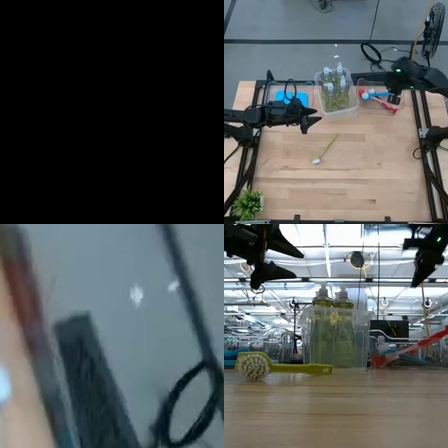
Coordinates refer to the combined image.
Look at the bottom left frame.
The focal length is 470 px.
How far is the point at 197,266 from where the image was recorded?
6.096ft

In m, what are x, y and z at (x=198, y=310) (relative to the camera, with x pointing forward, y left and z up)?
(1.799, -0.291, 0.084)

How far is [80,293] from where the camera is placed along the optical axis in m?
1.50

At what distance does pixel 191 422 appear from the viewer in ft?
5.09

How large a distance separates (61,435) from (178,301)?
1.40m

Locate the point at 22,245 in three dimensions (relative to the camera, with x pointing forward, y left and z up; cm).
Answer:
(40.7, 7.8, 7.8)

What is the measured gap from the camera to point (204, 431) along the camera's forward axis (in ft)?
5.26

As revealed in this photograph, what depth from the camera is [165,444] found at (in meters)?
1.45

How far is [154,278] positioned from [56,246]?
15.25 inches

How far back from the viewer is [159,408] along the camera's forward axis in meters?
1.53

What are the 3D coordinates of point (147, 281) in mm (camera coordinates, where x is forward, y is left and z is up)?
(1693, -109, 181)

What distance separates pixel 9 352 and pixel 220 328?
1524mm

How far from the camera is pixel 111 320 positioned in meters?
1.54

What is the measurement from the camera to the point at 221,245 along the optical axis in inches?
77.49

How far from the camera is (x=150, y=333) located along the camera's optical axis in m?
1.62

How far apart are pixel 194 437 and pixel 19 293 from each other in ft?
4.10

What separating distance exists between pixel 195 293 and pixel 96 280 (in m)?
0.42
